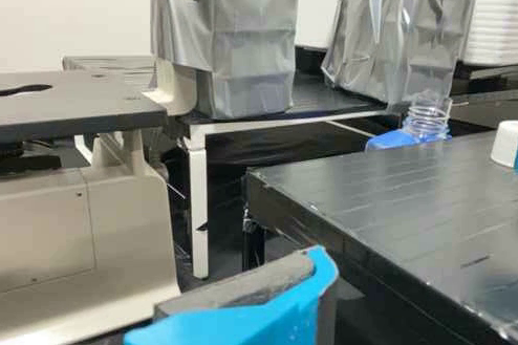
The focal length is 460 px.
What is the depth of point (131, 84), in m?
0.550
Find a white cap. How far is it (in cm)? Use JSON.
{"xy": [505, 145], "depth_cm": 31.1}
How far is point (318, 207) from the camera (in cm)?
23.7
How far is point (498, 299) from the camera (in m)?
0.165
